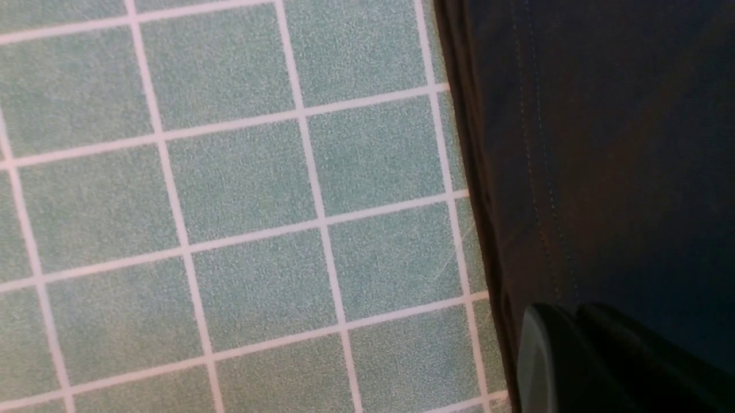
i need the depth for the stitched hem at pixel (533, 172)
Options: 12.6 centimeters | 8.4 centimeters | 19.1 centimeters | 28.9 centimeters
19.1 centimeters

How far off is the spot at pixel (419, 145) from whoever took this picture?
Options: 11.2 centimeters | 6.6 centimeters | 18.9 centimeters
18.9 centimeters

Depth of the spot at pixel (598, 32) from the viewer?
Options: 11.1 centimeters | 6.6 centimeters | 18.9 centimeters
18.9 centimeters

